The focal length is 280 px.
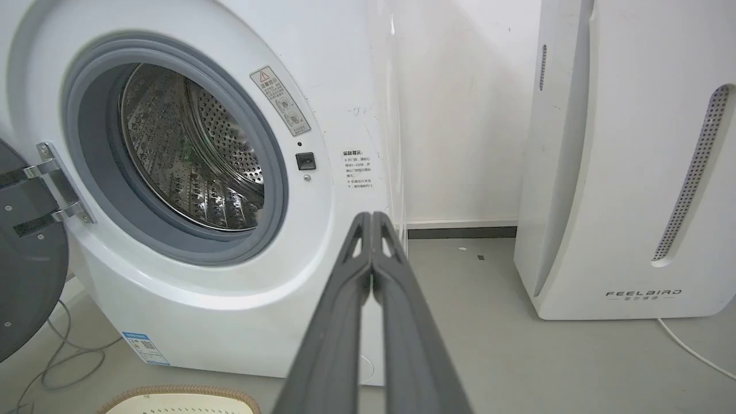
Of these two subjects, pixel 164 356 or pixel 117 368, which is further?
pixel 117 368

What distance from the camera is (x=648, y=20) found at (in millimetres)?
347

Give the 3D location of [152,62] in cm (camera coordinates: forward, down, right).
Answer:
(32.0, -16.5, -24.9)

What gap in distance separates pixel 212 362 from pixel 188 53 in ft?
1.937

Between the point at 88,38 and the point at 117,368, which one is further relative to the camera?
the point at 117,368

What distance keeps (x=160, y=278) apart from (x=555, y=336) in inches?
31.89

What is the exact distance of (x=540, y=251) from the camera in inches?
23.39

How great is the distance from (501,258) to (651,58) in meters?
0.602

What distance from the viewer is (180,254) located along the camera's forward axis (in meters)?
0.468

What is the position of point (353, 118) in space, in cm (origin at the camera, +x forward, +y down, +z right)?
(30.1, -9.2, -1.4)

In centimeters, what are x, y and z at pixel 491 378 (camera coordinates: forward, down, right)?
(54.9, 34.4, 24.8)

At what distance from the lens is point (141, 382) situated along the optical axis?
629mm

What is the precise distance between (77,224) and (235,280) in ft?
0.938

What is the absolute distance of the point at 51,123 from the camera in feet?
1.262

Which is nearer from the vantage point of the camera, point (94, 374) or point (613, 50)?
point (613, 50)

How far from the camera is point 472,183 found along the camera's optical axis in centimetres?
85.6

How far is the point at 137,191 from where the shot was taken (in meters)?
0.496

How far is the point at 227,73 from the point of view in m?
0.318

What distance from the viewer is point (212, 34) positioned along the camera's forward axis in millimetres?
298

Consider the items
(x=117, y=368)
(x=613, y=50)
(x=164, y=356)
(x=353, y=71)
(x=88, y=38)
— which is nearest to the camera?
(x=353, y=71)

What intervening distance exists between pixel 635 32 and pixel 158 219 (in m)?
0.790

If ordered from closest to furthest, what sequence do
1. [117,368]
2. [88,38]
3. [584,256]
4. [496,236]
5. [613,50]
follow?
[88,38]
[613,50]
[584,256]
[117,368]
[496,236]

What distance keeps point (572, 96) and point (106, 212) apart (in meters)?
0.769
